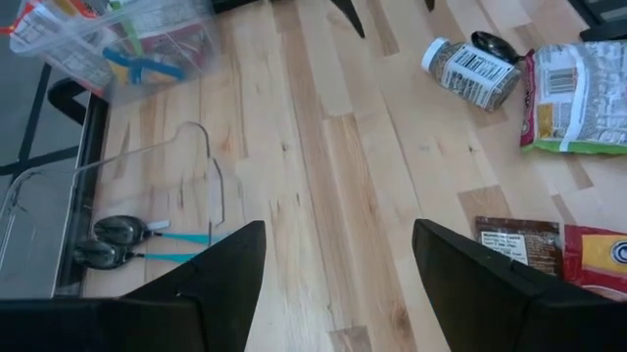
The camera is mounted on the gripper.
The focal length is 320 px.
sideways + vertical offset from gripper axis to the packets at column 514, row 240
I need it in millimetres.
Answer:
right 194 mm, down 113 mm
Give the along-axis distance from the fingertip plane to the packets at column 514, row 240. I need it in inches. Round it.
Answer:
7 in
